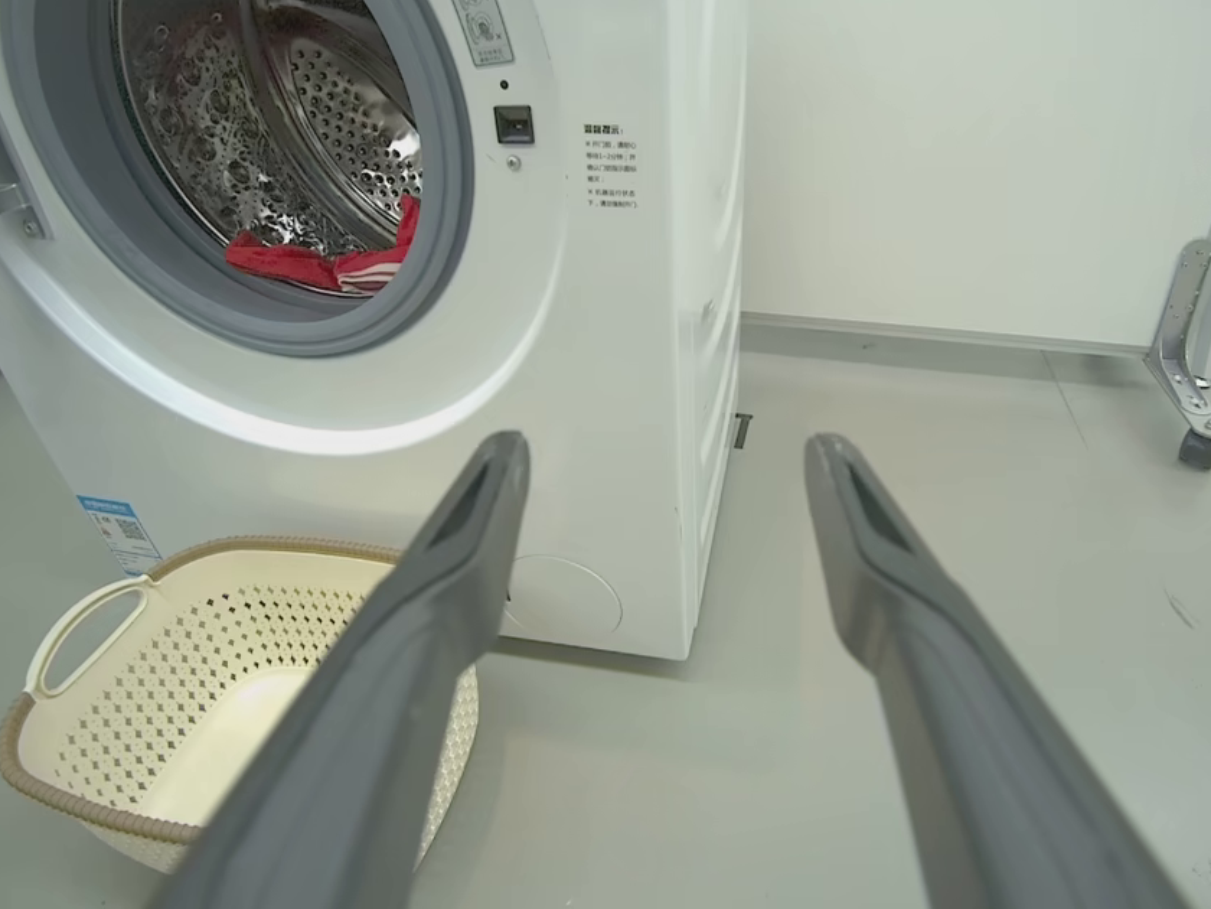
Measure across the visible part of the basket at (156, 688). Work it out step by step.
Physical size ≈ 21.7 cm
Edges: (67, 813), (263, 539)
Size in the image = sqrt((263 - 67)^2 + (813 - 539)^2) = 337 px
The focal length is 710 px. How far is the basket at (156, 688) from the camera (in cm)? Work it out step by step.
Depth = focal length * physical size / size in the image = 710 * 21.7 / 337 = 45.7 cm
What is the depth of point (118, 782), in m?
0.491
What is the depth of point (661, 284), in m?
0.402
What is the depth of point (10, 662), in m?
0.634
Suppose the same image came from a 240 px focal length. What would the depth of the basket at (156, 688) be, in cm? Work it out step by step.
Depth = focal length * physical size / size in the image = 240 * 21.7 / 337 = 15.5 cm
